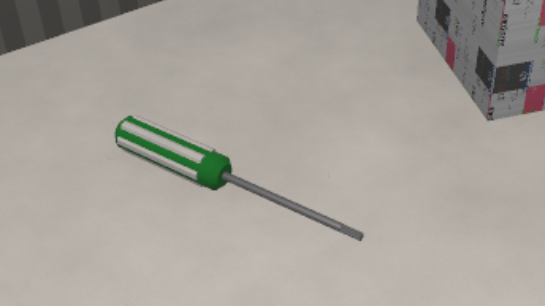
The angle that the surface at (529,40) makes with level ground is 90°.
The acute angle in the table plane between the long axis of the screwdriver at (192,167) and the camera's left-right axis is 35°.
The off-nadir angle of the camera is 49°.
